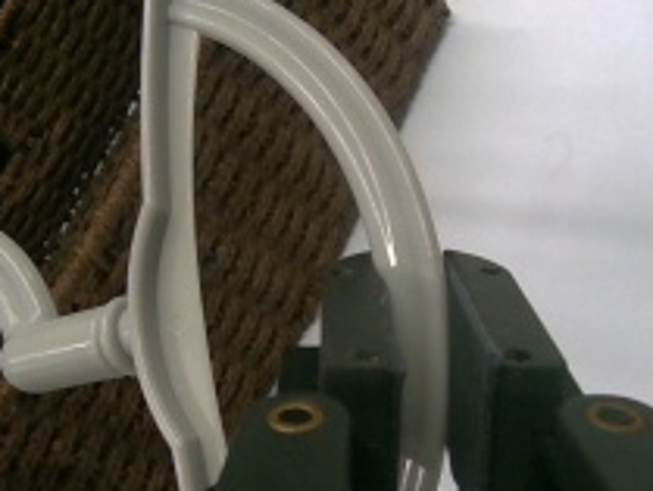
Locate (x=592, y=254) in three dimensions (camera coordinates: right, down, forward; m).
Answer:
(0.104, 0.004, 0.264)

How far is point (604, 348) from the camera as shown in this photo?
0.799 feet

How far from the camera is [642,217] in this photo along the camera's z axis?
0.260 meters

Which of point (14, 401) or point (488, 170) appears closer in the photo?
point (14, 401)

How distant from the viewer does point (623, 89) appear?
0.291 m

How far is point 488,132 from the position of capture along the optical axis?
12.69 inches

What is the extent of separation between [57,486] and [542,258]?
20.9 centimetres

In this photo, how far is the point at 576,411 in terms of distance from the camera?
0.237 feet

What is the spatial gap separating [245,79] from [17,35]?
0.245 metres

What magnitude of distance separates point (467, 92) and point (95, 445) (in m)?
0.236

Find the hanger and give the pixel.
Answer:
(157, 161)

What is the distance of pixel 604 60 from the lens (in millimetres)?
304

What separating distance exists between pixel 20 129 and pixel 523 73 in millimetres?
326

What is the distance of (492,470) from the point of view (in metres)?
0.078

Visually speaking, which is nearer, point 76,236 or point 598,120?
point 598,120

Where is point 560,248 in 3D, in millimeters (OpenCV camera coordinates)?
(95, 1, 273)

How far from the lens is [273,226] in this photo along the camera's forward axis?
304 millimetres

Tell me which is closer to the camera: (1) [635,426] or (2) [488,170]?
(1) [635,426]
